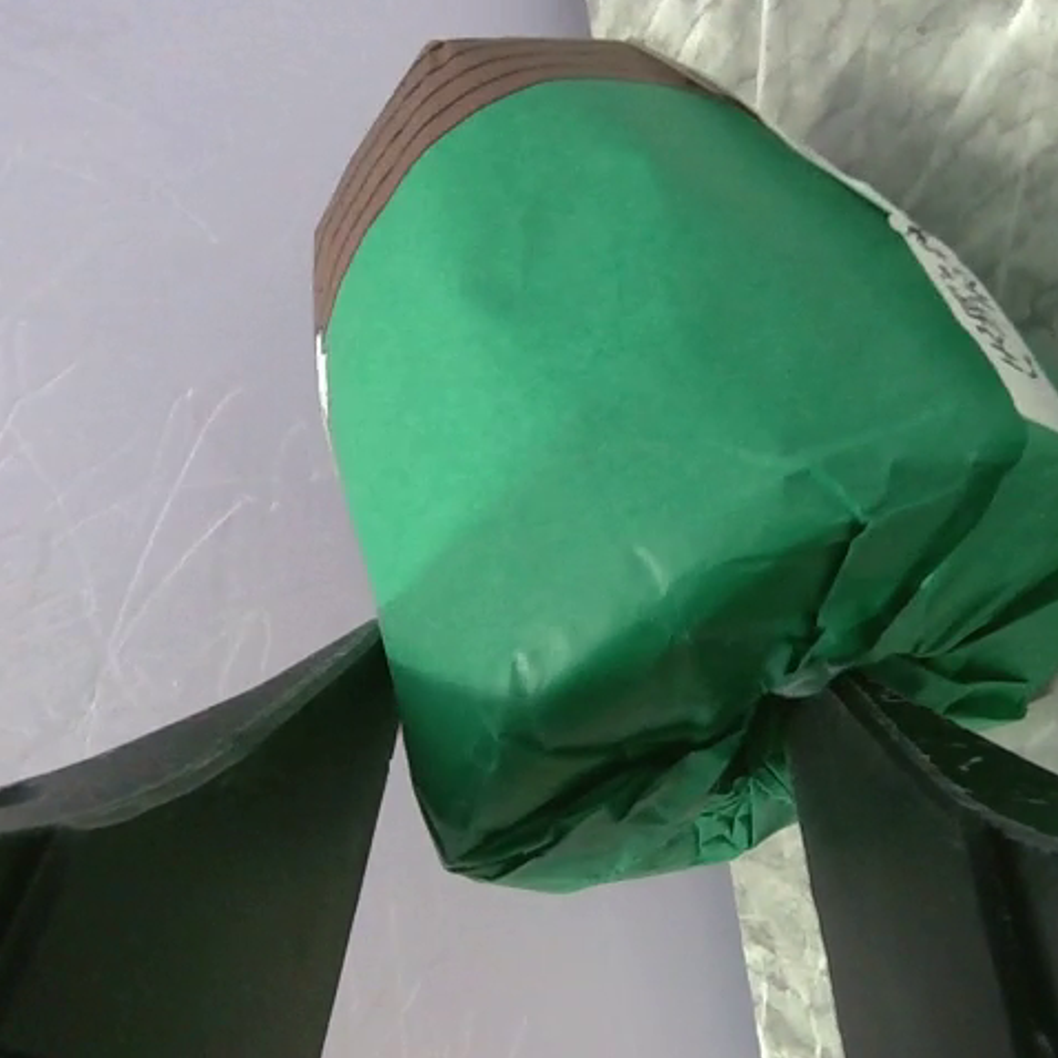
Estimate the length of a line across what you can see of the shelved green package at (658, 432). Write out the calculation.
Actual span ≈ 9.1 cm
Endpoints: (350, 506), (1024, 346)
Apparent span = √((1024 − 350)² + (506 − 346)²) = 693 px
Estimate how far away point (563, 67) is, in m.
0.122
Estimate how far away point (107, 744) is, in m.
0.220
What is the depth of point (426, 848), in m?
0.254
